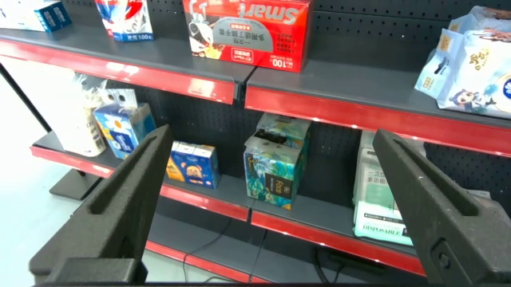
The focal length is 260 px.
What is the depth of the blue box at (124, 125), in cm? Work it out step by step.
Physical size: about 15.1 cm
Endpoints: (104, 136), (151, 113)
Size in pixels = sqrt((151 - 104)^2 + (136 - 113)^2) = 52 px
Depth = focal length * physical size / size in pixels = 260 * 15.1 / 52 = 75.5 cm
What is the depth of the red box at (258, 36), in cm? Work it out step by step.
Physical size: about 22.9 cm
Endpoints: (190, 36), (307, 36)
Size in pixels = 307 - 190 = 117 px
Depth = focal length * physical size / size in pixels = 260 * 22.9 / 117 = 50.9 cm
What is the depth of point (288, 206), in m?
0.716
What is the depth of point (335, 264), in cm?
94.5
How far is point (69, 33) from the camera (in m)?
0.628
